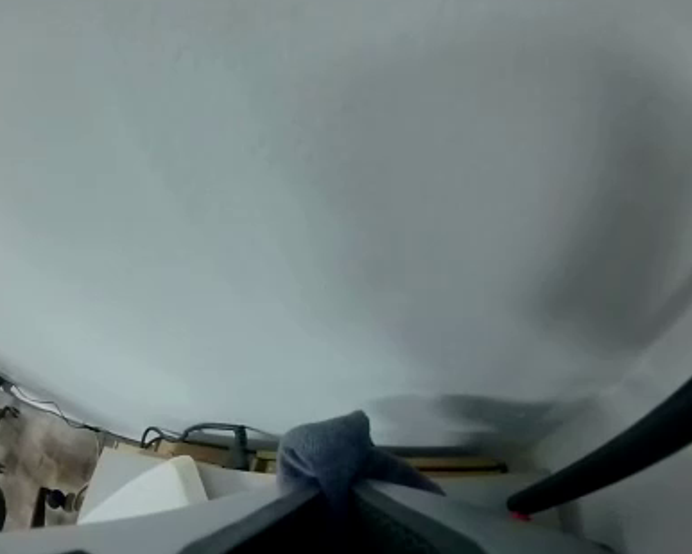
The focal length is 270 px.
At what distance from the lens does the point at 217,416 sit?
0.23 metres

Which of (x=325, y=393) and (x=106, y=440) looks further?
(x=106, y=440)

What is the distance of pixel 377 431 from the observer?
0.640ft

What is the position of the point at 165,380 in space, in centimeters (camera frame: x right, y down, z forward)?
(-15.7, 8.3, 19.4)

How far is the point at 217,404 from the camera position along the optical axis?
8.10 inches

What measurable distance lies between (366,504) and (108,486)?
30.8 cm

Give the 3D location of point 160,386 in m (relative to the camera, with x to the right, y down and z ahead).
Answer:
(-0.173, 0.093, 0.205)

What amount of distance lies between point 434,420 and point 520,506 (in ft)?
0.29

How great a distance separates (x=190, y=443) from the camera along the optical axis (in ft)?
1.07

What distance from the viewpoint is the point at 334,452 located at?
0.09 meters

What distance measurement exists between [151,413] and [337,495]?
1.069ft

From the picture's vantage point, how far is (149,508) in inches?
4.70

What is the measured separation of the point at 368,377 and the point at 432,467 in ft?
0.40

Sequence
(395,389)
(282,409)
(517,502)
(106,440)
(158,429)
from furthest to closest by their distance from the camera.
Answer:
(106,440) → (158,429) → (282,409) → (395,389) → (517,502)

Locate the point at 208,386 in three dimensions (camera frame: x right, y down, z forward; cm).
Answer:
(-10.9, 8.2, 18.6)

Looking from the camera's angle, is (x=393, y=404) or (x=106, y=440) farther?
(x=106, y=440)

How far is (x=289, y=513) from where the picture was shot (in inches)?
2.30

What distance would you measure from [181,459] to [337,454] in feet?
0.54

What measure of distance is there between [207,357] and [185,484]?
0.321ft

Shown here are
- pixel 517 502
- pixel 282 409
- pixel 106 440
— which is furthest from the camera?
pixel 106 440

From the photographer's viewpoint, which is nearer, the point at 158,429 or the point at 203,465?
the point at 203,465

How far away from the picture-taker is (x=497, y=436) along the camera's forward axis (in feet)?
0.58

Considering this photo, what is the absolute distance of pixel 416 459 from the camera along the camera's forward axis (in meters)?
0.19
